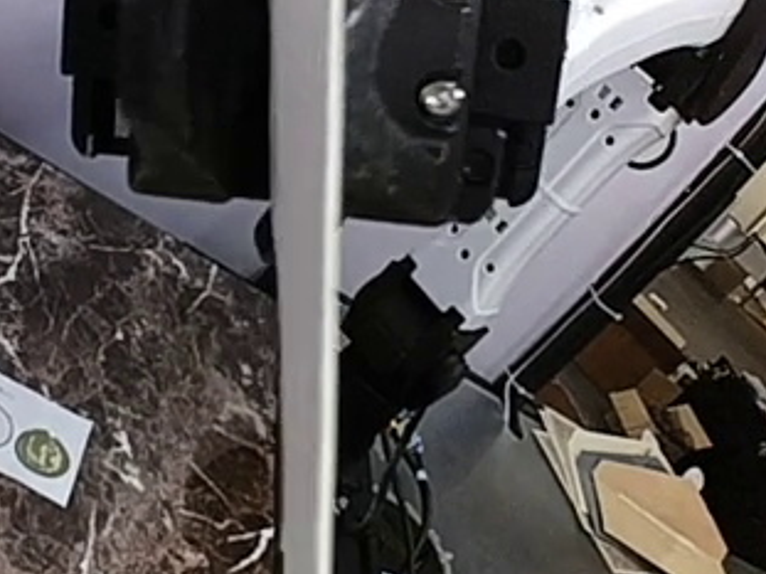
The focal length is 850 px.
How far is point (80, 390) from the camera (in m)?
0.501
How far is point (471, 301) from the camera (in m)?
0.529
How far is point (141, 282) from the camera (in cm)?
63.0
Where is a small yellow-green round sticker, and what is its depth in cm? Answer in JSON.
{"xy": [43, 452], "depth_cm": 44.5}
